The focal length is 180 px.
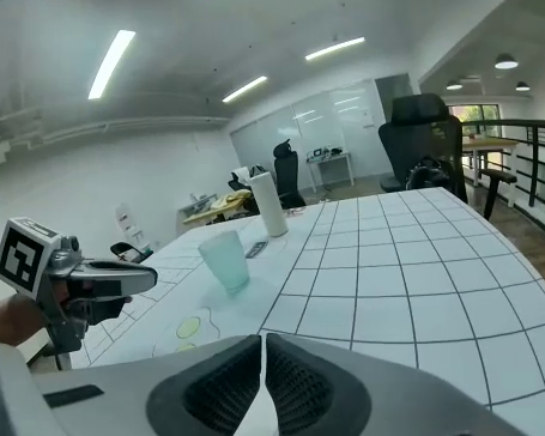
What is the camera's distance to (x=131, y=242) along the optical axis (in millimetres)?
2776

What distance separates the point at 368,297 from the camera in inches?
8.37

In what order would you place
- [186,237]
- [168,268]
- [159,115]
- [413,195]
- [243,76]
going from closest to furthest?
[413,195] → [168,268] → [186,237] → [159,115] → [243,76]

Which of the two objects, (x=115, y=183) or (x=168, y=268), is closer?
(x=168, y=268)

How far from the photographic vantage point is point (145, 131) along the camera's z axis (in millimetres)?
3541

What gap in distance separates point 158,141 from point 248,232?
14.902 ft

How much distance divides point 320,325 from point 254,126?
19.505 ft

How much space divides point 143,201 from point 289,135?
13.452 ft

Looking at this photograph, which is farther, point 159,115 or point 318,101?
point 318,101

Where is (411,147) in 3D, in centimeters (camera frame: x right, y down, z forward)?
(83.5, -44.5, 93.3)

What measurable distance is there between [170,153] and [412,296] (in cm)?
498.7

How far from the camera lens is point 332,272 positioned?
288 mm

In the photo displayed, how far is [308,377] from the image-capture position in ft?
0.201

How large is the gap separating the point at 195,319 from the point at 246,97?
20.250 ft

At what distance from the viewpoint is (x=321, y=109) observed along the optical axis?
444.2cm

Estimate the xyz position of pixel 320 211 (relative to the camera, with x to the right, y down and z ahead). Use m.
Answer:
(0.160, -0.024, 0.600)

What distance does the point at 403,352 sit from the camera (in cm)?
12.7

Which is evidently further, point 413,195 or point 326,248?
point 413,195

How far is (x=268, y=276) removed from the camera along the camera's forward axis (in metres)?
0.336

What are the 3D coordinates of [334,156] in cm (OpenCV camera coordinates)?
(142.4, -143.6, 402.8)

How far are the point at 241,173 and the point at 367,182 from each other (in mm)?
2900

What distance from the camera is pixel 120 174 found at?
2.959 metres

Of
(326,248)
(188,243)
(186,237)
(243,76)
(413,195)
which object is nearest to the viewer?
(326,248)
